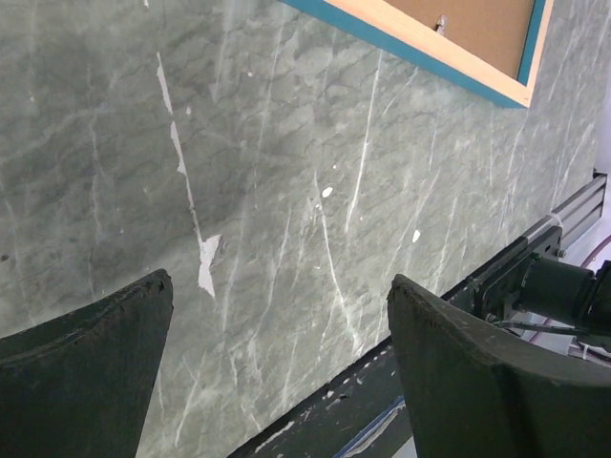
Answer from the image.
I want to know how far point (542, 196) is from the camera.
(A) 1847 millimeters
(B) 940 millimeters
(C) 478 millimeters
(D) 244 millimeters
Answer:
(C)
Is point (403, 124) more than 400 millimeters from where the picture was taken?
(A) No
(B) Yes
Answer:
(A)
Could you check if point (234, 218) is closer to the camera than 100 millimeters?
(A) Yes
(B) No
Answer:
(B)
Tell me the distance from the viewpoint to point (154, 72).
(A) 117 millimeters
(B) 234 millimeters
(C) 165 millimeters
Answer:
(C)
How far off is point (154, 72) from point (542, 196)?
(A) 219 millimeters
(B) 459 millimeters
Answer:
(B)
Estimate the distance from the camera to point (73, 110).
(A) 245 millimeters
(B) 404 millimeters
(C) 149 millimeters
Answer:
(C)
